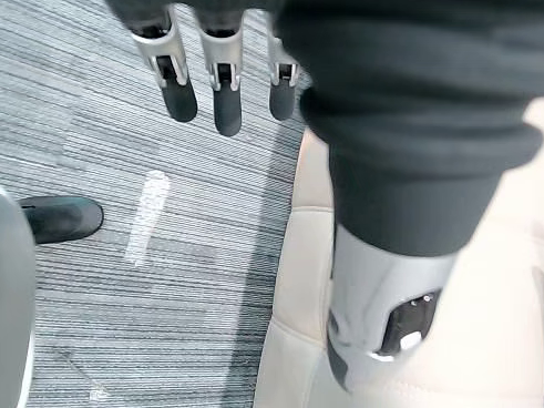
When the surface at x=266, y=199 and the surface at x=77, y=369 are compared by camera distance, the farther is the surface at x=266, y=199.
Taking depth into account, the surface at x=110, y=38 and the surface at x=479, y=275 are 687 mm apart.
The surface at x=181, y=60 and the surface at x=266, y=199 are 577 mm apart.
From the lens, the surface at x=110, y=38 is about 584 mm away.
